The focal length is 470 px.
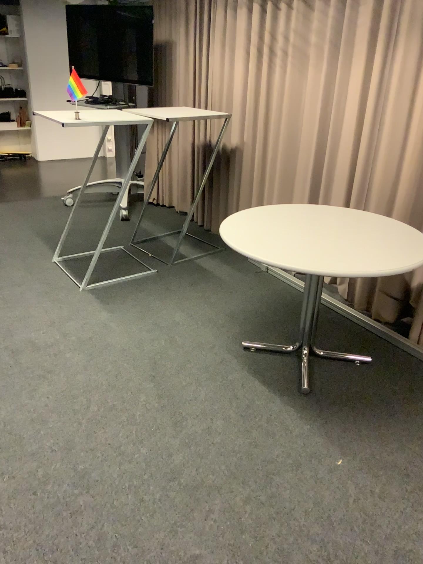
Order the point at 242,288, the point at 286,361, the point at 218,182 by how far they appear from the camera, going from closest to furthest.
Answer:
1. the point at 286,361
2. the point at 242,288
3. the point at 218,182

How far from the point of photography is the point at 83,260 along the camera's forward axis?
3.61 metres

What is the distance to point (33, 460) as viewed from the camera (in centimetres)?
184

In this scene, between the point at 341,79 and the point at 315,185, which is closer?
the point at 341,79

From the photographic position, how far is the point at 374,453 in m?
1.93

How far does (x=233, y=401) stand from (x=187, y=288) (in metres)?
1.22

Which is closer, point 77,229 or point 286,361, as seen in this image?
point 286,361

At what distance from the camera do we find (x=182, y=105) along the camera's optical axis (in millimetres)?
4414

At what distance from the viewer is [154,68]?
4.31 meters

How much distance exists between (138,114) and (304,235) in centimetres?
171

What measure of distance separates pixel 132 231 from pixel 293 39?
209cm

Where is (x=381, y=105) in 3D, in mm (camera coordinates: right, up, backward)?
(957, 954, -2623)

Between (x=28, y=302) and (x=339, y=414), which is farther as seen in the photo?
(x=28, y=302)

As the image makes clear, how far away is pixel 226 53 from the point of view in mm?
3688

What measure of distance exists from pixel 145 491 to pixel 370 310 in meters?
1.84

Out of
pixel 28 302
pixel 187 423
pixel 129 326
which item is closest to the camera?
pixel 187 423

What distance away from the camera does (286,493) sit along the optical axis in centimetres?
174

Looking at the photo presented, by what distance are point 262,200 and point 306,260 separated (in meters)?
1.81

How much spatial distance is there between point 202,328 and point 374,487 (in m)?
1.32

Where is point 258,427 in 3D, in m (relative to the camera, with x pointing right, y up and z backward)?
(0.21, -0.67, -2.05)

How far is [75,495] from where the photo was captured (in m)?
1.70

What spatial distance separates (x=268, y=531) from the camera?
1.61 m

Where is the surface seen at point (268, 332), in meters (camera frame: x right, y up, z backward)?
(0.35, -0.34, -2.78)
